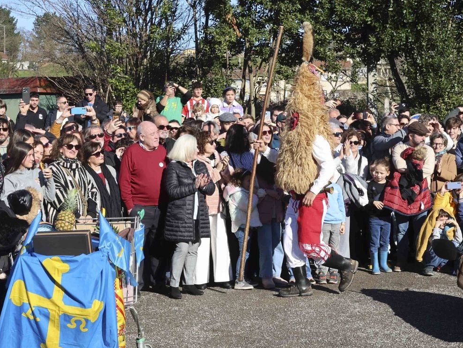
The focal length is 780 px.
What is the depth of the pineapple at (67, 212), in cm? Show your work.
Edges: (75, 188), (62, 231)
Real size ≈ 36.2 cm
Size in pixels = √((75 - 62)² + (231 - 188)²) = 45 px
Distance from the camera = focal length · real size / size in pixels = 780 · 36.2 / 45 = 627.5 cm
